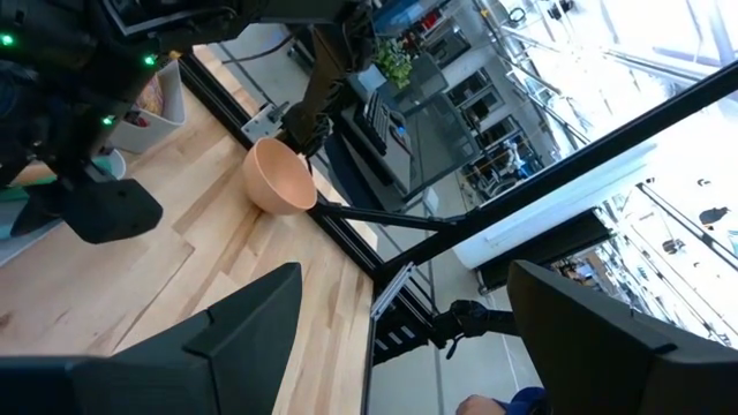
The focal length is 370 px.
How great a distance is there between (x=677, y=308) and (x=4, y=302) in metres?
5.451

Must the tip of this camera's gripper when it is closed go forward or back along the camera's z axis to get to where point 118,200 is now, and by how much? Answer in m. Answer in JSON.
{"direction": "forward", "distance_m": 0.175}

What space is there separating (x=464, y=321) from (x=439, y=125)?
1575mm

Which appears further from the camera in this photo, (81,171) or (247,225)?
(247,225)

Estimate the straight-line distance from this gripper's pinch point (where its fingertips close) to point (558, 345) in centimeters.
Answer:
4.3

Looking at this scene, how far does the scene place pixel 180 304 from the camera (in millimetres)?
443

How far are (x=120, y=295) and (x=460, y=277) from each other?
433.9cm

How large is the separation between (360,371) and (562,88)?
5260 mm

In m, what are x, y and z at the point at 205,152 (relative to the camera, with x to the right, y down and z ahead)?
(-0.281, -0.098, 0.628)

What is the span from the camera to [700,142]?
12.929 ft

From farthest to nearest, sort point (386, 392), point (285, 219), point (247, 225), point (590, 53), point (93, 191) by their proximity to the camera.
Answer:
point (590, 53) → point (386, 392) → point (285, 219) → point (247, 225) → point (93, 191)

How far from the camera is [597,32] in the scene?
4623 mm

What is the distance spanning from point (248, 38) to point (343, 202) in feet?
8.975

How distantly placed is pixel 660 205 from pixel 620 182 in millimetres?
726

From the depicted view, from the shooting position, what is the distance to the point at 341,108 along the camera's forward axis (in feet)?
3.885

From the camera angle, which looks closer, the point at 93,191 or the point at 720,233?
the point at 93,191

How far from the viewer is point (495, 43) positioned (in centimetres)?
501.3

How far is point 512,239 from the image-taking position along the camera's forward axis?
4.715m

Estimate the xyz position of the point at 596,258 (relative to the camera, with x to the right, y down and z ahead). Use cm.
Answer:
(285.8, 61.0, 472.3)

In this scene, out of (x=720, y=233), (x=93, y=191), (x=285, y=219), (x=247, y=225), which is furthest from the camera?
(x=720, y=233)

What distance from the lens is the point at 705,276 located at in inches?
158.77

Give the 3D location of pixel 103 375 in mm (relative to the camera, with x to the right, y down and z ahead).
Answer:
(-28, 17, 39)

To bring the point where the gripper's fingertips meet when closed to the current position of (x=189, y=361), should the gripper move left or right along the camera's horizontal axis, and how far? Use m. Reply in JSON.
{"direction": "left", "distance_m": 0.038}

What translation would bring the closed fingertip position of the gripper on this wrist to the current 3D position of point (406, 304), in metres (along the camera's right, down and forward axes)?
(0.073, 0.211, 0.806)

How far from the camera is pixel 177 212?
511mm

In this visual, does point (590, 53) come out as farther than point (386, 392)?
Yes

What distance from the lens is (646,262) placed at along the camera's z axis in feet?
14.559
